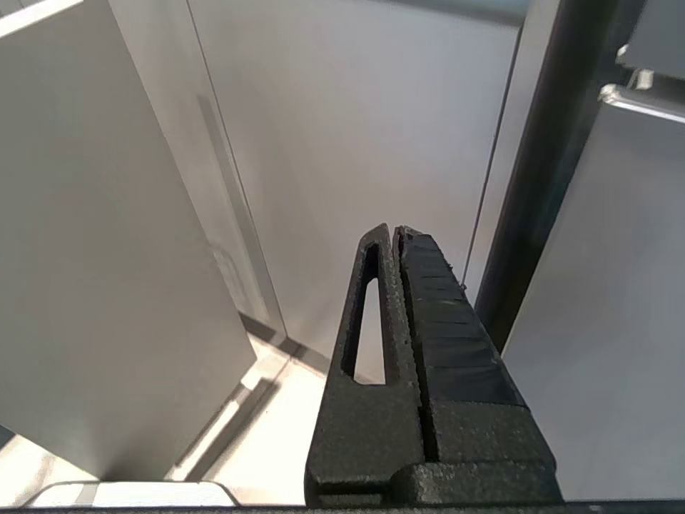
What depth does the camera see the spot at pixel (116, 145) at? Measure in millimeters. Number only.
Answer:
452
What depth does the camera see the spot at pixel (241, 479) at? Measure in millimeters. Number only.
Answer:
864
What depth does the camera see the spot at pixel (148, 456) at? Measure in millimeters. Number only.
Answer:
734
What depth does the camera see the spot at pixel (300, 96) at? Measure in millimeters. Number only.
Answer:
439
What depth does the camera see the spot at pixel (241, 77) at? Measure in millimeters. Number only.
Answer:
463
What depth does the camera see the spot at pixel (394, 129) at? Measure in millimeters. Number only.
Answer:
409
